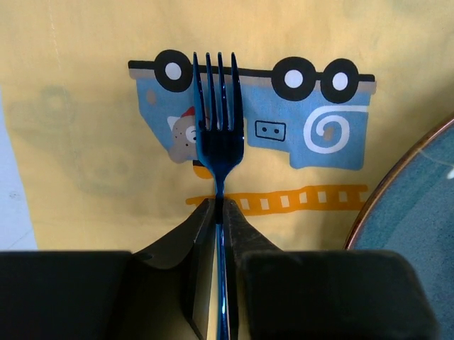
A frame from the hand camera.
[request] Robot, how far forward along the tool axis is the dark blue fork at [220, 147] from your fingertips in inches? Just the number.
[reply] 0.6
